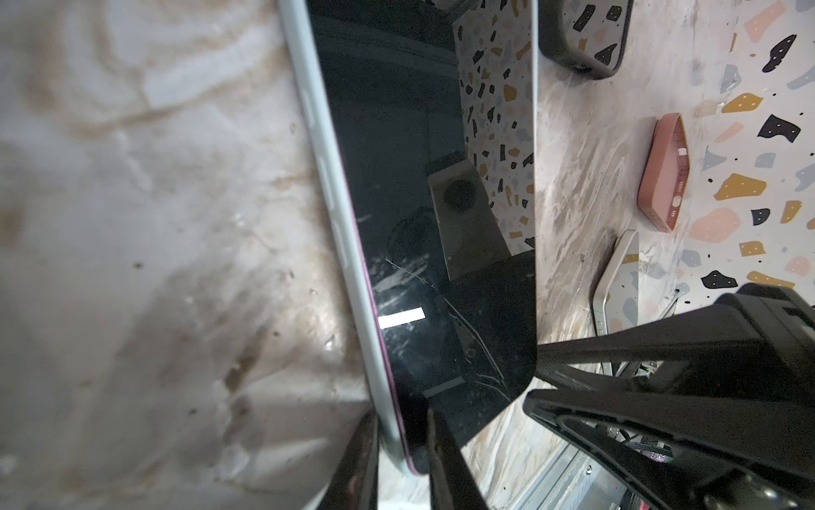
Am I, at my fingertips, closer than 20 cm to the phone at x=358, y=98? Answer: yep
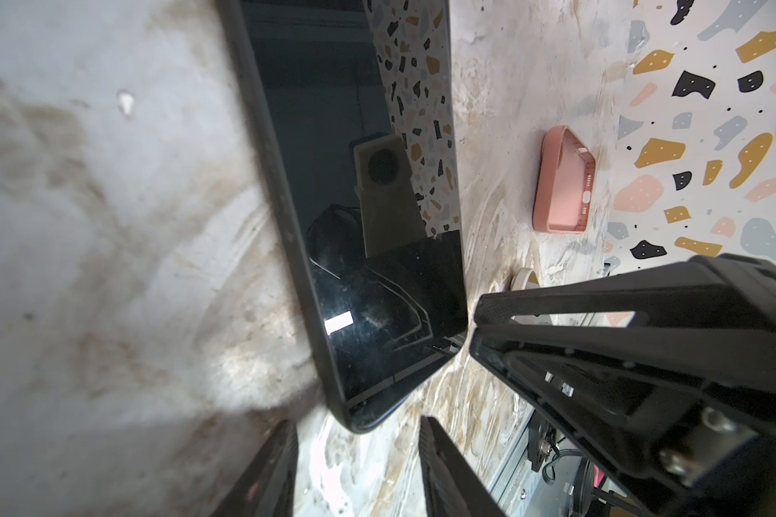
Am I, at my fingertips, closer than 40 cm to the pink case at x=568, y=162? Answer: yep
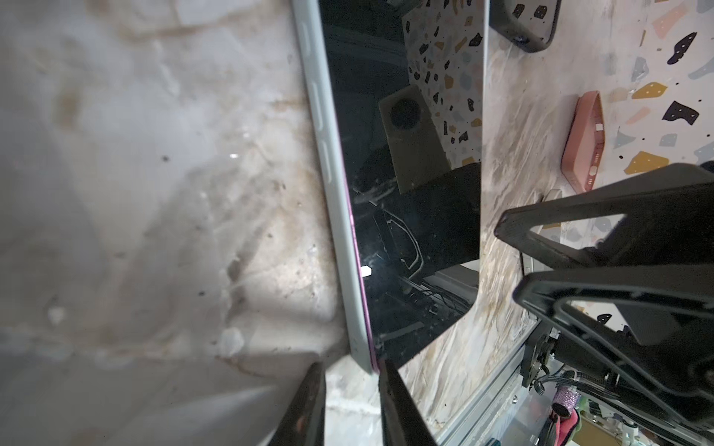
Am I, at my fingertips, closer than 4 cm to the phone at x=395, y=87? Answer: nope
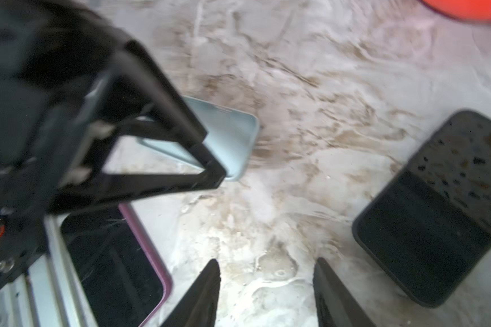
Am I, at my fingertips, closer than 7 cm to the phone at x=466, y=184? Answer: nope
